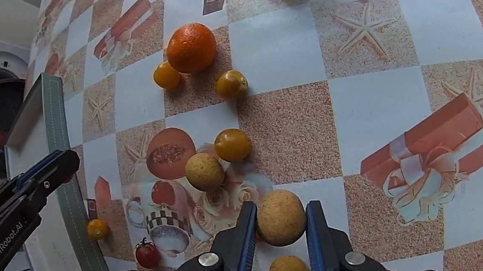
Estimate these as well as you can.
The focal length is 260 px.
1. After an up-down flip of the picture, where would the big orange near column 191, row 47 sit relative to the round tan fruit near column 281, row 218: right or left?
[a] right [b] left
[b] left
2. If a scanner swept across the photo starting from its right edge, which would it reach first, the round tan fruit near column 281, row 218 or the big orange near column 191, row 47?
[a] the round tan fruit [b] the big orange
[a] the round tan fruit
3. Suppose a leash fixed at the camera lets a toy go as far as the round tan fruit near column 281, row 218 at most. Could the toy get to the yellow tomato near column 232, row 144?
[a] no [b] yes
[a] no
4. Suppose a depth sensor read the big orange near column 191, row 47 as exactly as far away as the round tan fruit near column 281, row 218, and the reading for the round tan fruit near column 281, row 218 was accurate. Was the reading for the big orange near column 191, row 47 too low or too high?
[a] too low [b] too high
[a] too low
